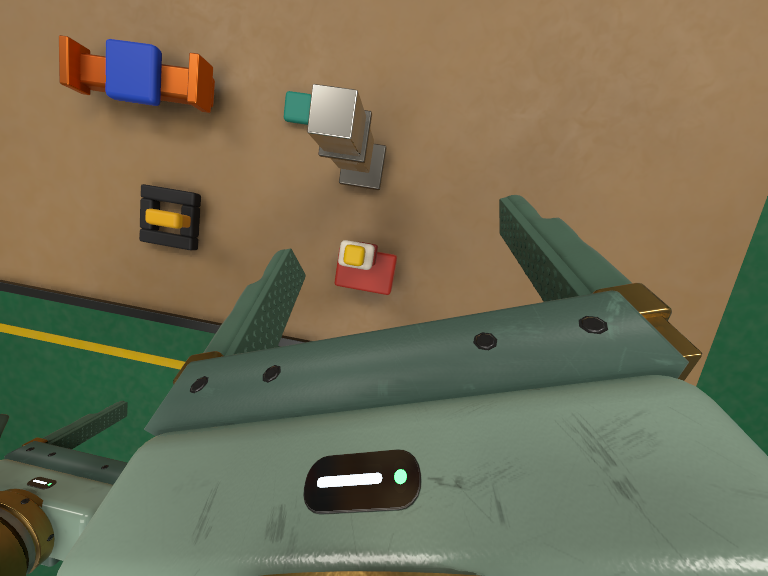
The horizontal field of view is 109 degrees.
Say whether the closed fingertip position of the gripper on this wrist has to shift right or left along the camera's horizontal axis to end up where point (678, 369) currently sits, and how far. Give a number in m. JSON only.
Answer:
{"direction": "right", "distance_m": 0.045}

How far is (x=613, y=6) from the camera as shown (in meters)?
0.435

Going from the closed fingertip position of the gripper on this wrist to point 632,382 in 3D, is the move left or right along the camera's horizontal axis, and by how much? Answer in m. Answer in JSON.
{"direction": "right", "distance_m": 0.036}

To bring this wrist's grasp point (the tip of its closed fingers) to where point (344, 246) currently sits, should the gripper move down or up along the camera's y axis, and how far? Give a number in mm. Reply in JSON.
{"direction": "up", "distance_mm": 28}

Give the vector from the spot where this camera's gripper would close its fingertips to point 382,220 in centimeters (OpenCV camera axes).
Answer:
(-0.7, -10.0, 36.4)

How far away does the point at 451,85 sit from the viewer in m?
0.471

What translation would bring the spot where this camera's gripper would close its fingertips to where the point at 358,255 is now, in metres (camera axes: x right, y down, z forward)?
(-0.037, -0.015, 0.196)

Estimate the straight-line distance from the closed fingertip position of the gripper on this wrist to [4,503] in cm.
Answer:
32.2

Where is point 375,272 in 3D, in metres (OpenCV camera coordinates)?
(-0.014, -0.026, 0.469)

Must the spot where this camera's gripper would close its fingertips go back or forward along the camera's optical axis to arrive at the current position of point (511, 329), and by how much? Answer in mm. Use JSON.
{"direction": "back", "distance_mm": 91}

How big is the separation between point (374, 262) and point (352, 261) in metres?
0.100

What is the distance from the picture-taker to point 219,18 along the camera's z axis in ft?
1.604

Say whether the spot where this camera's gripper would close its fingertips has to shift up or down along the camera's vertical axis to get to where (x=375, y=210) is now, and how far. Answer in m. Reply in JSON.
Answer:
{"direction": "up", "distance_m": 0.118}

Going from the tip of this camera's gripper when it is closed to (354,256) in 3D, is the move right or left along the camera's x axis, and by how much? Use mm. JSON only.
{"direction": "left", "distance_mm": 42}

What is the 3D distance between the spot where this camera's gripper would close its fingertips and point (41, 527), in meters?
0.318

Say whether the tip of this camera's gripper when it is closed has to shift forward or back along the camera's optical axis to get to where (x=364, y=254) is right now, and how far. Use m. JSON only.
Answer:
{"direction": "forward", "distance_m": 0.203}

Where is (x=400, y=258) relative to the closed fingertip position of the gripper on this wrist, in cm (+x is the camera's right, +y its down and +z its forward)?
(2.6, -3.0, 37.1)

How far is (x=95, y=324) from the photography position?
1.494 m

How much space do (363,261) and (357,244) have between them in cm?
2.4

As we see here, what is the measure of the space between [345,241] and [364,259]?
3.4 centimetres
